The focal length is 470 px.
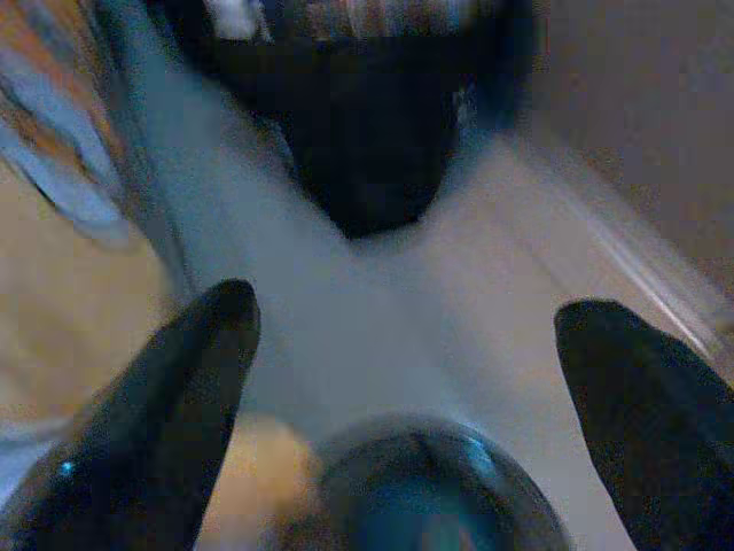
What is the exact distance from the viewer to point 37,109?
0.409m

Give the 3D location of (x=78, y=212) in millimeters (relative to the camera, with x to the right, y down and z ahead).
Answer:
(-223, -47, 355)

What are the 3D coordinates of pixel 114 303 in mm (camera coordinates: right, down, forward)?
(-192, 21, 347)

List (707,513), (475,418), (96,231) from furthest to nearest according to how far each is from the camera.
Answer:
(475,418) > (96,231) > (707,513)

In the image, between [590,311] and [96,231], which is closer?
[590,311]

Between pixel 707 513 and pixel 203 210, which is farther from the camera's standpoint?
pixel 203 210

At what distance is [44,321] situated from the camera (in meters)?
0.285

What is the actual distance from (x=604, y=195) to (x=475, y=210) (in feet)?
0.677

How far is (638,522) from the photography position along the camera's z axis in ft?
0.244

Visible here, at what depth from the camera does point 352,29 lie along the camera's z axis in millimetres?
568

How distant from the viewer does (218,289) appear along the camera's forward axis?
0.094m

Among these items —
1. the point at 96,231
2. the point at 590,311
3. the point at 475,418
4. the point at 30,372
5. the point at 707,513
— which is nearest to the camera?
the point at 707,513

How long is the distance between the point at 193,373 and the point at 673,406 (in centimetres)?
6.9

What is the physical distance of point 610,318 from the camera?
8.7 cm

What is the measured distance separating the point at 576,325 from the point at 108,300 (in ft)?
1.117

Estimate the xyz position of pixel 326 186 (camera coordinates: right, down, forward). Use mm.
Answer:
(-75, -148, 785)

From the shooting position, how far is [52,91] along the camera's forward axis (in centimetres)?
44.4

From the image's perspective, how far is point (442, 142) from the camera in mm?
746

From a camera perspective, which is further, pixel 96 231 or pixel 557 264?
pixel 557 264

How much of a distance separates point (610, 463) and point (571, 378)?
0.062 ft

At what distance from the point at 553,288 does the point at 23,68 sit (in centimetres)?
71.0

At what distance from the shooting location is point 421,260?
0.787 meters

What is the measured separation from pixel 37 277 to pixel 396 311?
1.715 ft
